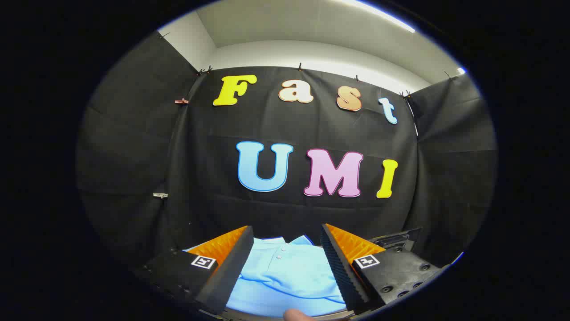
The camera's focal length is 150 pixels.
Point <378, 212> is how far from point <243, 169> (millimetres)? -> 983
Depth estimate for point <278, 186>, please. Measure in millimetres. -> 840
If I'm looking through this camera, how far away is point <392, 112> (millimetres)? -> 946
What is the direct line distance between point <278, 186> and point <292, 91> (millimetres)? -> 737
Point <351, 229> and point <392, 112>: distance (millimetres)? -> 1140
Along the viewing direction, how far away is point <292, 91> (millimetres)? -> 891
